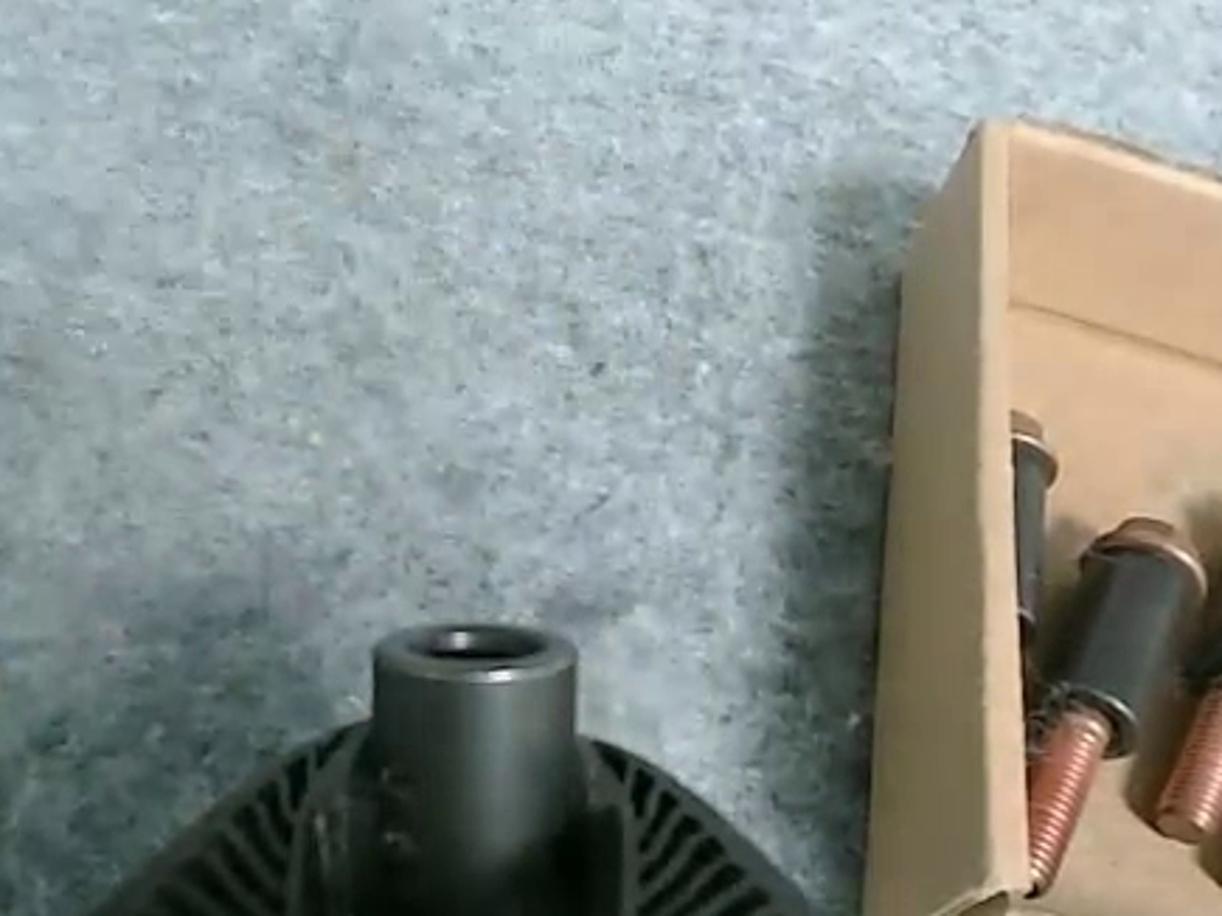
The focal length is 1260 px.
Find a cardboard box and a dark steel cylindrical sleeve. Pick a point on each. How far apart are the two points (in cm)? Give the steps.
Cardboard box: at (1200, 335), depth ≈ 26.3 cm
Dark steel cylindrical sleeve: at (470, 751), depth ≈ 11.0 cm
Offset across the image ≈ 15.4 cm
Depth offset = 26.3 - 11.0 = 15.3 cm
Total distance = √(offset across the image² + depth offset²) = √(15.4² + 15.3²) = 21.7 cm
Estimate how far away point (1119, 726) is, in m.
0.199
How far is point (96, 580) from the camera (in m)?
0.188
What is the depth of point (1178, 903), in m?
0.199
